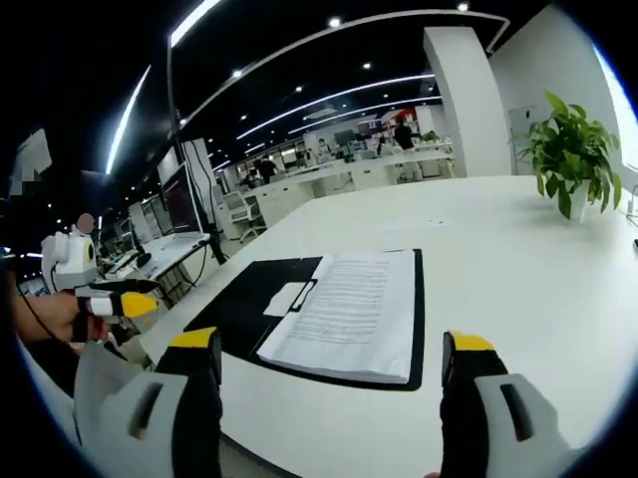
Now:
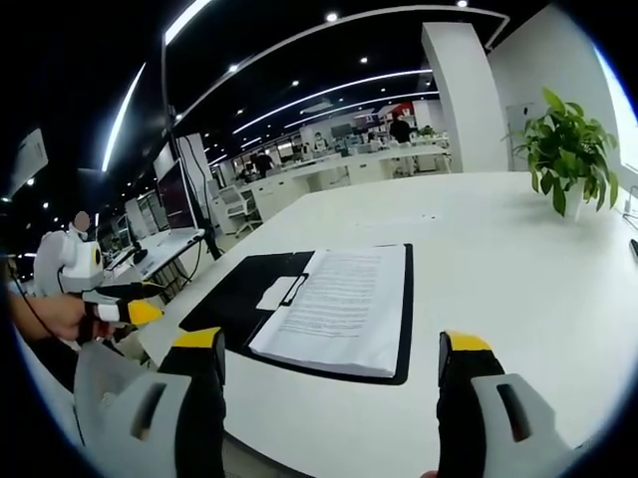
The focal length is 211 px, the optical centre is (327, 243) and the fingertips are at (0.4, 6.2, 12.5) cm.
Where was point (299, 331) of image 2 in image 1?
[309, 337]
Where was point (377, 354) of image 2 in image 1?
[391, 361]
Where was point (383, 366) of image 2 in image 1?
[397, 373]
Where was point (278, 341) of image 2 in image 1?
[288, 347]
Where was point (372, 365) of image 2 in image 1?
[386, 372]
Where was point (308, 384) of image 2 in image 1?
[319, 392]
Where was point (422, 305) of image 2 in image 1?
[433, 310]
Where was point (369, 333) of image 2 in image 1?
[381, 339]
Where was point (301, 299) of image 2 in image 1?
[310, 305]
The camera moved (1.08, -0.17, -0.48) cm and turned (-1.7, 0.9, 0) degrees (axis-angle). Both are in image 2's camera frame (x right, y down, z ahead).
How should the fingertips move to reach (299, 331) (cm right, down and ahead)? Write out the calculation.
Match in image 1: (309, 337)
Lens distortion: small
With the camera's turn undone = (309, 337) rotated by (1.7, -0.9, 0) degrees = (306, 330)
Disparity in x = 306 − 299 = 7 px, too small to triangulate
Depth ≈ 29.5 cm
Right of the camera ≈ -4.2 cm
Down from the camera ≈ 13.1 cm
Offset = (right, down, depth) − fingertips = (-4.2, 13.1, 29.5) − (0.4, 6.2, 12.5) = (-4.6, 6.9, 17.0) cm
Is that point where the fingertips would close? no
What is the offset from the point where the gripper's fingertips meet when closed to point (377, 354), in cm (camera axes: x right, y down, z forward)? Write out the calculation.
Match in image 1: (391, 361)
Lens distortion: too large to triangulate
Depth ≈ 22.1 cm
Right of the camera ≈ 6.0 cm
Down from the camera ≈ 13.2 cm
Offset = (right, down, depth) − fingertips = (6.0, 13.2, 22.1) − (0.4, 6.2, 12.5) = (5.6, 7.0, 9.6) cm
Is that point where the fingertips would close? no
